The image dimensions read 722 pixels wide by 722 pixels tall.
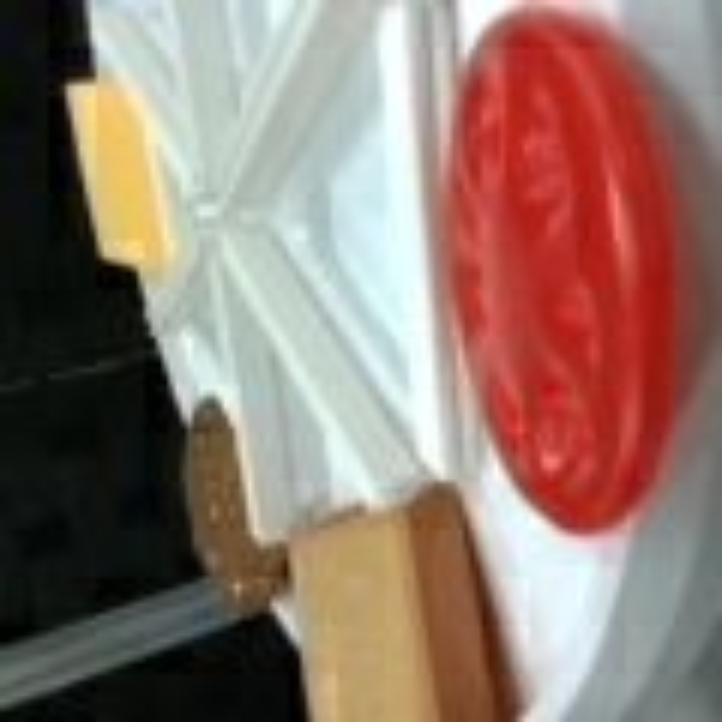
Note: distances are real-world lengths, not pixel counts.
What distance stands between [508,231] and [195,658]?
0.745 meters

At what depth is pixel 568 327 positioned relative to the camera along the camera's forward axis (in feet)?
0.349

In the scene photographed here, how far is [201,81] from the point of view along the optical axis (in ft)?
0.665

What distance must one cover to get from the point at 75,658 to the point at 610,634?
47.3 centimetres

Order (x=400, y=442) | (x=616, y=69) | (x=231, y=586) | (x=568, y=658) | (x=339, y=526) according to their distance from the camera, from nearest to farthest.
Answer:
1. (x=616, y=69)
2. (x=568, y=658)
3. (x=400, y=442)
4. (x=339, y=526)
5. (x=231, y=586)

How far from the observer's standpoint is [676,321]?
3.60 inches

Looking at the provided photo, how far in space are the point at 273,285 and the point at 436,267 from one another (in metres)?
0.057

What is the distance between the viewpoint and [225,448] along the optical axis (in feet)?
0.956

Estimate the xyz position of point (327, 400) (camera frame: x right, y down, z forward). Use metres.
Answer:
(-0.012, 0.002, 0.176)

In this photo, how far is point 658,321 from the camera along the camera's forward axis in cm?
9.0

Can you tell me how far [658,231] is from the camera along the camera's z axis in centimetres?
8.9

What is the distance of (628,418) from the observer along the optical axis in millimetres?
96

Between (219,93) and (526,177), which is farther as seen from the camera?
(219,93)

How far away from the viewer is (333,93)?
16.5 cm

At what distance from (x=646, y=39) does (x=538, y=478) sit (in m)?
0.057

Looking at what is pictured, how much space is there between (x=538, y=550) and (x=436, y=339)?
1.57 inches

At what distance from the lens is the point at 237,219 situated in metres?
0.207

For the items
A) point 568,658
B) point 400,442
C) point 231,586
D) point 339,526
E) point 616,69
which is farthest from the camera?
point 231,586

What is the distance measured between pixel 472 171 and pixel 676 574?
0.062 meters

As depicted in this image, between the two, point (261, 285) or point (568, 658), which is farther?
point (261, 285)

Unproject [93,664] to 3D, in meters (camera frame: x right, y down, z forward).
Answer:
(-0.174, 0.161, 0.540)

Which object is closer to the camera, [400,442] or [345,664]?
[400,442]

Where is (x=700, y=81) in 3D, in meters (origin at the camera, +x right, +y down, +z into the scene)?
(0.032, -0.032, 0.097)
